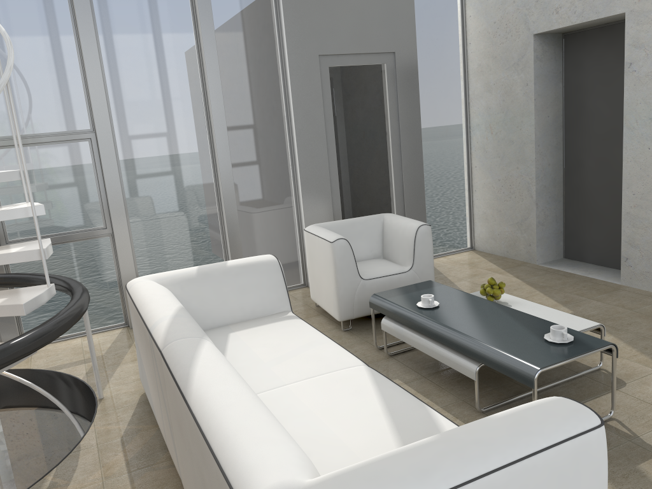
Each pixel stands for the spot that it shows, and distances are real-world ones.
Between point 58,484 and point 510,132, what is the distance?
4666 mm

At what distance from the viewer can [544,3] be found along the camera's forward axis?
15.8 feet

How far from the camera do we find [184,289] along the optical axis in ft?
10.9

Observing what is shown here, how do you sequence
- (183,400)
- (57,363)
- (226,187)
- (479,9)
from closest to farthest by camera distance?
(183,400) < (57,363) < (226,187) < (479,9)

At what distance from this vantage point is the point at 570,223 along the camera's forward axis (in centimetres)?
540

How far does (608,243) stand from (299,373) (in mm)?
3659

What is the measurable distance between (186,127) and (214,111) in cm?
27

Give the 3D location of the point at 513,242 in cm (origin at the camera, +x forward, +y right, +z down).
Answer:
(565, 187, -2)

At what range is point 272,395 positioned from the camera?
242cm

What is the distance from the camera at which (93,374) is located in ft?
12.5

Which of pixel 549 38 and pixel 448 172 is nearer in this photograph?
pixel 549 38

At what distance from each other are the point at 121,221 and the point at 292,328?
205 cm

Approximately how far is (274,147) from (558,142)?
8.73 ft

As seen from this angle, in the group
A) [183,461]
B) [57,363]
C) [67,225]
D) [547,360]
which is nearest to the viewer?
[183,461]

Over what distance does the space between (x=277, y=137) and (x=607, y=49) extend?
2897 millimetres

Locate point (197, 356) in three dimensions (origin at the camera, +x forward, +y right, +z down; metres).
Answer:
(2.07, -0.47, 0.41)

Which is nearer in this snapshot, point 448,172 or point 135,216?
point 135,216

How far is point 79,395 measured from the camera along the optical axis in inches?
150

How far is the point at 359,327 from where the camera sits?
421cm

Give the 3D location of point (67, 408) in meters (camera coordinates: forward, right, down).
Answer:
(3.80, -1.74, 1.10)

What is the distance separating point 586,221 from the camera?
5231mm

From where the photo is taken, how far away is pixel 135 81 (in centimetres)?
450
